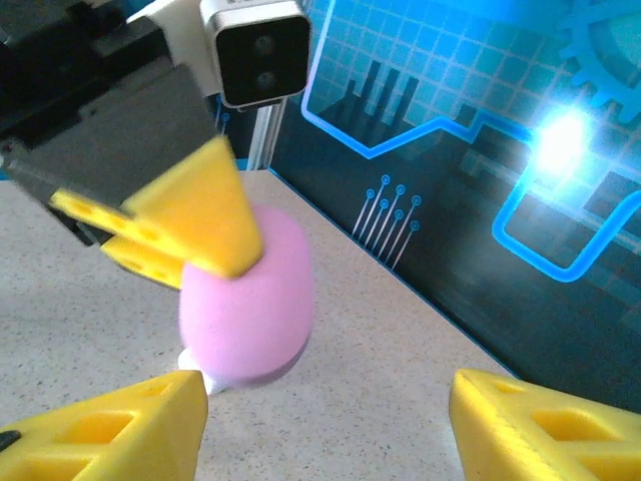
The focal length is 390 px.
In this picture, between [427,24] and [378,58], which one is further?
[378,58]

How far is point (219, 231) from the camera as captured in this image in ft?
0.38

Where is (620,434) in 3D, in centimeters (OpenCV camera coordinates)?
(4.7, 3.0, 6.1)

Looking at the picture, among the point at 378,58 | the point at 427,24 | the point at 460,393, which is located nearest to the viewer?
the point at 460,393

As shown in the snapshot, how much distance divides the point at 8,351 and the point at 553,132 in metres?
0.66

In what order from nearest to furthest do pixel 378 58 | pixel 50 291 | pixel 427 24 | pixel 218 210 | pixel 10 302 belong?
1. pixel 218 210
2. pixel 10 302
3. pixel 50 291
4. pixel 427 24
5. pixel 378 58

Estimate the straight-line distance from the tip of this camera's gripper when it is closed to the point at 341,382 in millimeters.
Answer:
383

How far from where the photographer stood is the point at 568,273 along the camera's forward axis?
0.51 metres

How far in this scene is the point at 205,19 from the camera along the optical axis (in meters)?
0.15

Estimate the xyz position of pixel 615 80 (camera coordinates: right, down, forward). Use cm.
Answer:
(33.8, -18.9, 44.7)

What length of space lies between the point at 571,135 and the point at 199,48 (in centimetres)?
48.7

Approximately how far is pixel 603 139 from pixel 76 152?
1.793ft

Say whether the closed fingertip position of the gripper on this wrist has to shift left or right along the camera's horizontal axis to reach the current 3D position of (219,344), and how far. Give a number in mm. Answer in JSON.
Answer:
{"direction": "left", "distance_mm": 31}

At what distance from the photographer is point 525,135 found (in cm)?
52.5

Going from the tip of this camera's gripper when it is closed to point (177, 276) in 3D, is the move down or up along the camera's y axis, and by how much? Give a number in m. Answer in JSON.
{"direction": "up", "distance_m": 0.023}

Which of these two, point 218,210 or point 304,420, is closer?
point 218,210

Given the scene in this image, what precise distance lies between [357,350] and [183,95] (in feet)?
1.42

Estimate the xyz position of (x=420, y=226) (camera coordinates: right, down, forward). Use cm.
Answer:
(16.7, -3.0, 66.6)

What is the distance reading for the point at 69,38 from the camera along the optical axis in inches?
4.56

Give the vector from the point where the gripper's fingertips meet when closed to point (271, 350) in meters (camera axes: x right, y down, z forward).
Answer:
(-0.016, -0.004, 0.019)

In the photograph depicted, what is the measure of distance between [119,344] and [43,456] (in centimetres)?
39.6

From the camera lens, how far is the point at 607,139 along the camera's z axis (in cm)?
46.1

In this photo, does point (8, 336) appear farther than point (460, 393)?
Yes

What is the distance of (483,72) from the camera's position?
1.814 feet

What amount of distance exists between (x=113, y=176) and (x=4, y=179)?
2.077 feet

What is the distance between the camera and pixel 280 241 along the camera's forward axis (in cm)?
13.0

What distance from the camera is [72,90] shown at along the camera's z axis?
0.12 m
